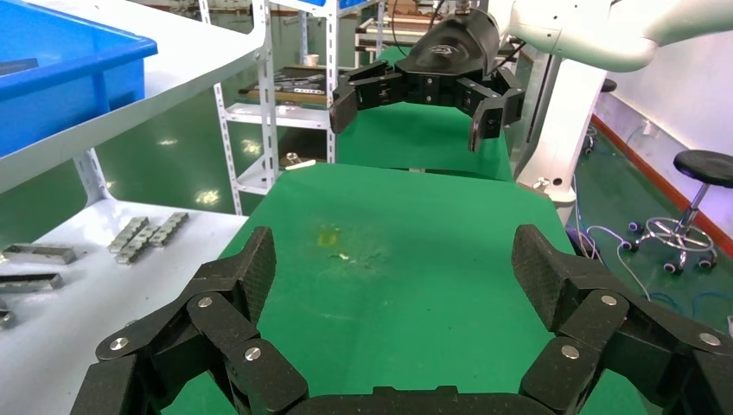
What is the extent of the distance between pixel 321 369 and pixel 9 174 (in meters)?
0.346

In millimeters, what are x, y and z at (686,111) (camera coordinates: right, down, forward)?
(2225, -699, 2595)

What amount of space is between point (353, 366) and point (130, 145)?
3064 millimetres

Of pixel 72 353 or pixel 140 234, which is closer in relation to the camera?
pixel 72 353

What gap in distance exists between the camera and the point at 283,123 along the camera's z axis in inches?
56.40

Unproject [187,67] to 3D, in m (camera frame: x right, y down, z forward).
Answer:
(-0.252, -0.203, 0.522)

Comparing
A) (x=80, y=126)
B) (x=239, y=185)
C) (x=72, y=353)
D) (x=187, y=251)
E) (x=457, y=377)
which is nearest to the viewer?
(x=80, y=126)

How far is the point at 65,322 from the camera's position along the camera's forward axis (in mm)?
615

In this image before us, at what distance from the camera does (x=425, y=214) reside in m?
0.729

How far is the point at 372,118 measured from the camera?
4.344ft

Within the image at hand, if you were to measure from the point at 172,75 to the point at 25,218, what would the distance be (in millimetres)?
2347

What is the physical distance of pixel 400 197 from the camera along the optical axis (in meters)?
0.782

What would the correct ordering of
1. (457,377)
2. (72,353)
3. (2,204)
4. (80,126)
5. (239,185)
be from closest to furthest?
(80,126) → (457,377) → (72,353) → (239,185) → (2,204)

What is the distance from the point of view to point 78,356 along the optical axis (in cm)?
56.5

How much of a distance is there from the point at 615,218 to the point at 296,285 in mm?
2505

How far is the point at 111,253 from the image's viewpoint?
29.95 inches

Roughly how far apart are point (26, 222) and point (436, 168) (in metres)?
2.267

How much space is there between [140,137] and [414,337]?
3.211m

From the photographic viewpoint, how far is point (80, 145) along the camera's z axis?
0.327 metres

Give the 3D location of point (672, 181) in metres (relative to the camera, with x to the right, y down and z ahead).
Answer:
(2.181, -0.216, 2.666)

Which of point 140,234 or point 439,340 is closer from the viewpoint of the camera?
point 439,340

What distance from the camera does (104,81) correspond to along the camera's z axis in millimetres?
345
